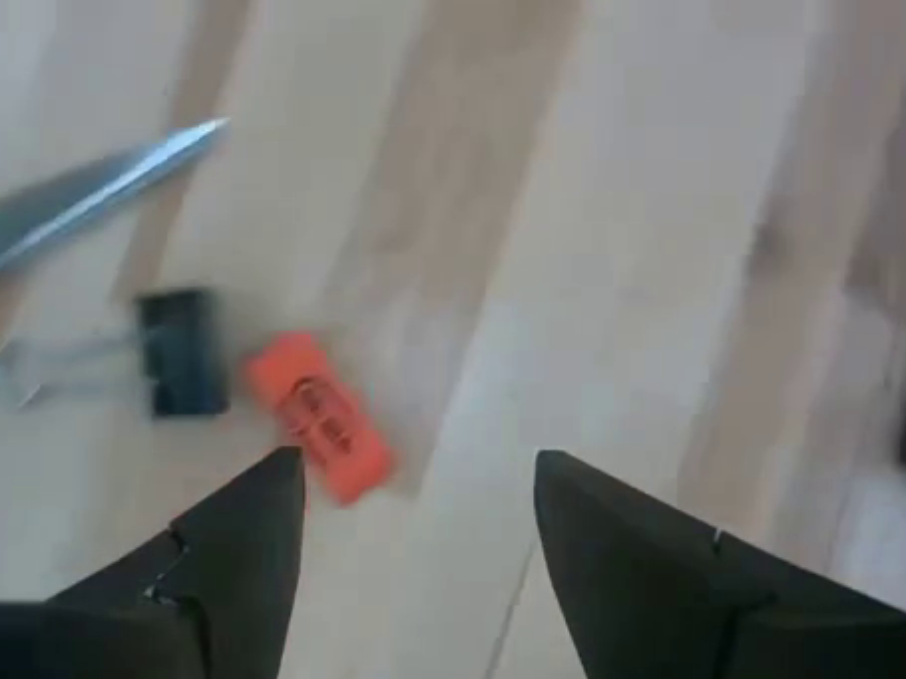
Is 1.9 inches more than the distance from the fingertips to the black binder clip at (182, 353)? (Y/N) N
